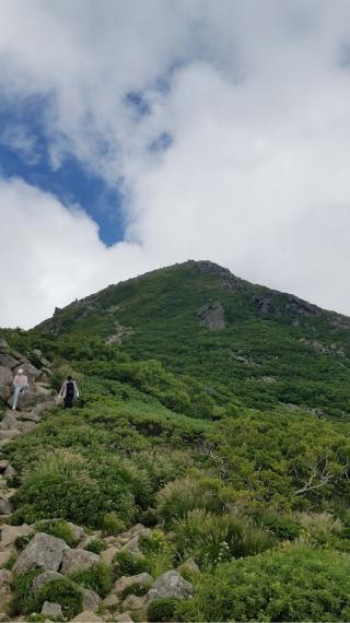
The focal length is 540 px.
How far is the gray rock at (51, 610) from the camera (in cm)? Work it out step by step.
Opposite edges: (41, 611), (62, 611)
Actual size ~ 29.3 cm
Apparent size = 62 - 41 = 21 px
Depth = focal length * actual size / apparent size = 540 * 29.3 / 21 = 753.4 cm
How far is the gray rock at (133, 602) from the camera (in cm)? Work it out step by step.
Opposite edges: (122, 603), (145, 603)
Actual size ~ 34.2 cm
Apparent size = 145 - 122 = 23 px
Depth = focal length * actual size / apparent size = 540 * 34.2 / 23 = 803.0 cm
